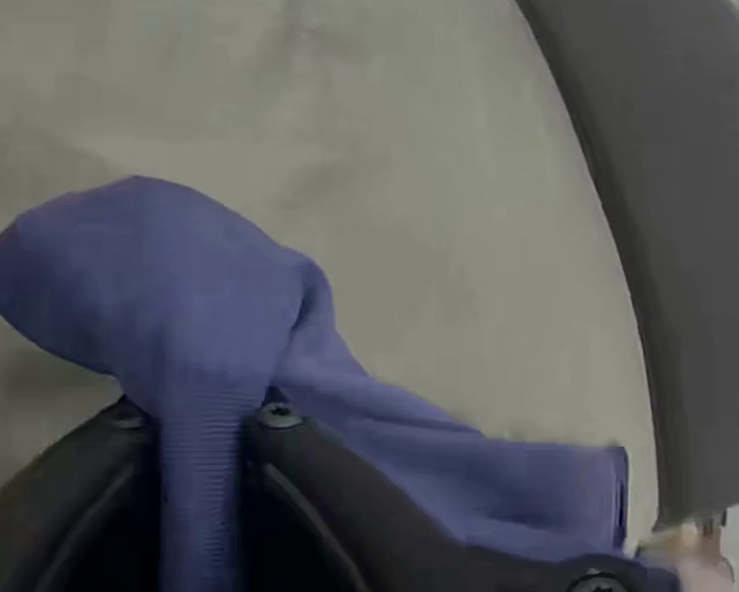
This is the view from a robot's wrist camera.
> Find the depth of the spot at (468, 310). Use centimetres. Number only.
38.4
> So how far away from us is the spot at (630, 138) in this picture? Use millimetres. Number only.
1140
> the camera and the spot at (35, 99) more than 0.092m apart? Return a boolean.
True
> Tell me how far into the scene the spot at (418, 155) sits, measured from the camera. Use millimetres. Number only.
390
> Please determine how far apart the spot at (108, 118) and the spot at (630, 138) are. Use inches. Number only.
48.3
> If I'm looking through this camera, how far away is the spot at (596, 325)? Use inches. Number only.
29.2
